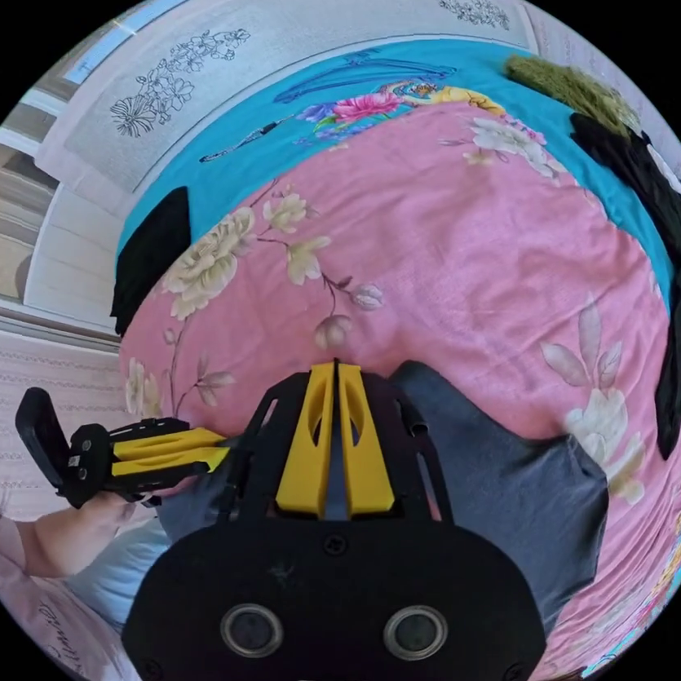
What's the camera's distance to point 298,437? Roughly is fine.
Roughly 7 cm.

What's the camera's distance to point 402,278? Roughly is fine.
Roughly 18 cm.

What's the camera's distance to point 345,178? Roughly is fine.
Roughly 23 cm.

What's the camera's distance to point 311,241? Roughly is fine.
Roughly 22 cm.

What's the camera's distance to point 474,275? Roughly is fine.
Roughly 16 cm.

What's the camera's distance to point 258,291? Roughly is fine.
Roughly 23 cm.

